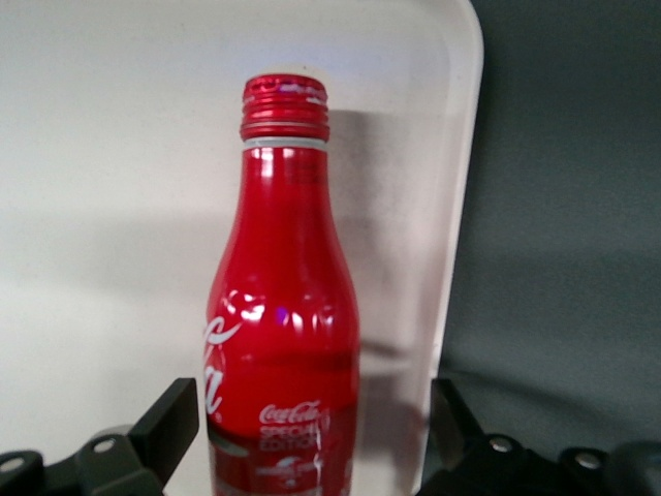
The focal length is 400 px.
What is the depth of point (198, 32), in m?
0.165
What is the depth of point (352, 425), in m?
0.131
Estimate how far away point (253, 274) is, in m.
0.115
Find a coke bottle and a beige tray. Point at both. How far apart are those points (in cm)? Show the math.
Coke bottle: pixel (284, 342), depth: about 11.2 cm
Beige tray: pixel (115, 155), depth: about 17.6 cm
Difference in the image plane: about 10.8 cm
Depth difference = 17.6 - 11.2 = 6.4 cm
Distance = sqrt(difference in the image plane^2 + depth difference^2) = sqrt(10.8^2 + 6.4^2) = 12.6 cm
